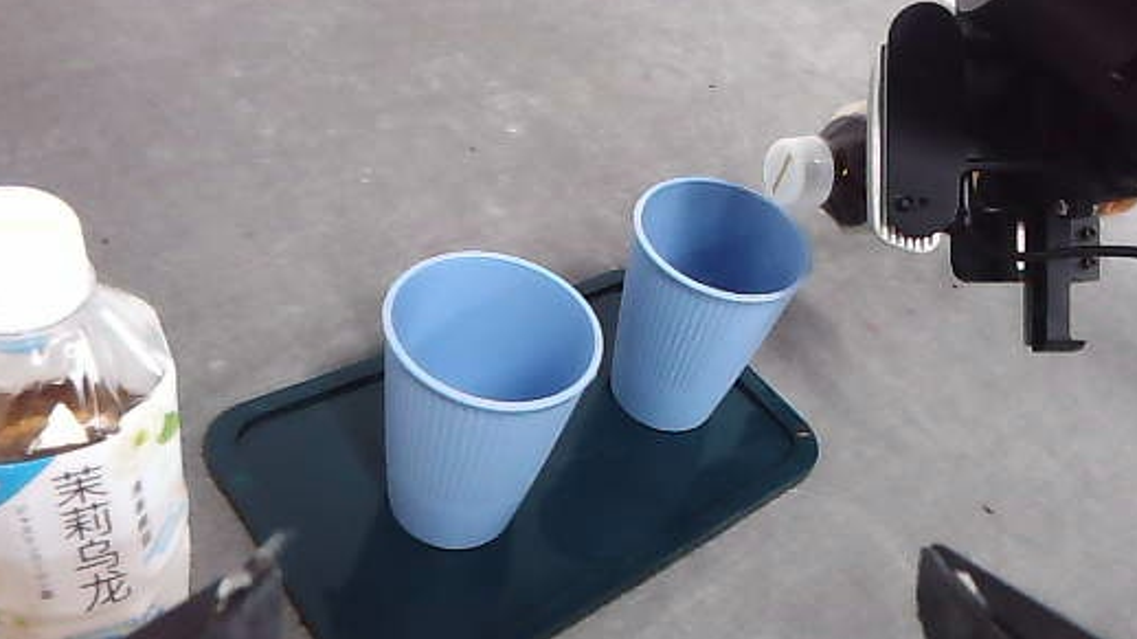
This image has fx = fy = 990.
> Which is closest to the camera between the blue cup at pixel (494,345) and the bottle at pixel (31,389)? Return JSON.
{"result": "bottle"}
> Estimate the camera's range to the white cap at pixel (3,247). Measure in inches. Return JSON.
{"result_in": 8.3}
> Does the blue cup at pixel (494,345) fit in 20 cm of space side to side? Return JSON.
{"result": true}
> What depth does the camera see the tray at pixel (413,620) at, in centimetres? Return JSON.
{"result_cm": 40.1}
